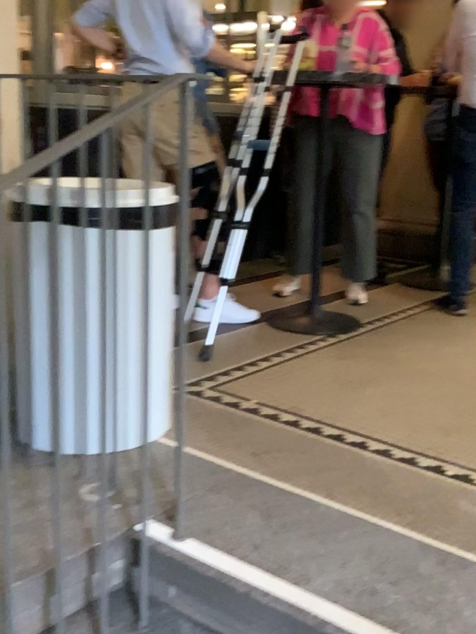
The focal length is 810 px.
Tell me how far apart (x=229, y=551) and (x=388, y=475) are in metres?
0.58

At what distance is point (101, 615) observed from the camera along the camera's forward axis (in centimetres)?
182

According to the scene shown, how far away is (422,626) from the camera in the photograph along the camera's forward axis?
5.02 feet

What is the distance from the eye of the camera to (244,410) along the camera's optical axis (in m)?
2.61

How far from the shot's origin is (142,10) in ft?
11.0

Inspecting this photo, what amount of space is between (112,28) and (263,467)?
2.20 meters

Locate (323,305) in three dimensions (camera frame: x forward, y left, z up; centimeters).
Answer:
(399, -42, 6)

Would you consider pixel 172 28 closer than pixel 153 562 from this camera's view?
No

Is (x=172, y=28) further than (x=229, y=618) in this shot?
Yes

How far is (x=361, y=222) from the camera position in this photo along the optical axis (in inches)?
161

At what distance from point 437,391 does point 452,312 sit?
1195 millimetres

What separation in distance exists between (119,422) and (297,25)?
266 cm

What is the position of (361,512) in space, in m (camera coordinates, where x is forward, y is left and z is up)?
(1.95, -0.30, -0.47)

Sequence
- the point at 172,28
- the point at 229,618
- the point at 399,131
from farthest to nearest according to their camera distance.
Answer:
the point at 399,131
the point at 172,28
the point at 229,618

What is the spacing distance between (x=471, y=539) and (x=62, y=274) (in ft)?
3.92

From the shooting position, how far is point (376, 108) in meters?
3.68

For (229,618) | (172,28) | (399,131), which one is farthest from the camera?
(399,131)

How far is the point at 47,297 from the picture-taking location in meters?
2.16

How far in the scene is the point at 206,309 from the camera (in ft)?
11.2

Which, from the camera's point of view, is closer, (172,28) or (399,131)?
(172,28)

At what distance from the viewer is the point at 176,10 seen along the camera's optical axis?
331 cm

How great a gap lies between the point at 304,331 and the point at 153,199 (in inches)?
58.7

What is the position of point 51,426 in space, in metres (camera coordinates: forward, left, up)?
(2.20, 0.49, -0.29)
